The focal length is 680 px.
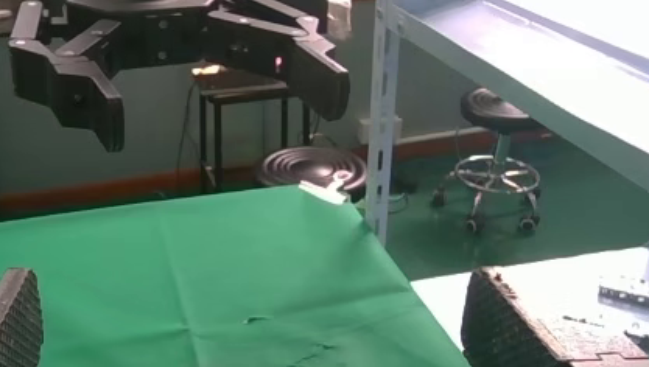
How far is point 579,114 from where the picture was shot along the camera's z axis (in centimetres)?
49.0

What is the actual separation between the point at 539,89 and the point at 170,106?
2.118 meters

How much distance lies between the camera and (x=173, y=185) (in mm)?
2654

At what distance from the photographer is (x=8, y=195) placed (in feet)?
8.026

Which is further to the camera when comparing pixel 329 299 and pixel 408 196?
pixel 408 196

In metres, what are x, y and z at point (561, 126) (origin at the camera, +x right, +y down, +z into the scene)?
(0.161, -0.038, 0.507)

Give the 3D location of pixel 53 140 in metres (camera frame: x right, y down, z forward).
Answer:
(-1.003, -0.163, 2.423)

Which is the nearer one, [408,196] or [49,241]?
[49,241]

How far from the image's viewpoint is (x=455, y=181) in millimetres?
2749

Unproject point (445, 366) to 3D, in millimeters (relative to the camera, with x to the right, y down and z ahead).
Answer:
(113, 173, 653)

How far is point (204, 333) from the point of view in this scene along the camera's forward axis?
2.208 feet

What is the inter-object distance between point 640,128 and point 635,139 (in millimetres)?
20

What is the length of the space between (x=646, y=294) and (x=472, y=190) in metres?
1.804

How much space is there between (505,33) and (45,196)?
222.8 cm

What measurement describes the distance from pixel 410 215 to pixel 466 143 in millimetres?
604

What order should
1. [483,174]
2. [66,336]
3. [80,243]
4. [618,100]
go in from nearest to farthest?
[618,100] → [66,336] → [80,243] → [483,174]

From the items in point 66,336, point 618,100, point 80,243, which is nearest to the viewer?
point 618,100

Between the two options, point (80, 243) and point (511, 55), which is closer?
point (511, 55)

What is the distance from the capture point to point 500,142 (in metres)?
2.600

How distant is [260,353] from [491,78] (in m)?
0.322

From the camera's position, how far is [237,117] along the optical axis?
8.444ft

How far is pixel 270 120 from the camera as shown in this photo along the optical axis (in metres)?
2.619

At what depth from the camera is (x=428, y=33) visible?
653mm
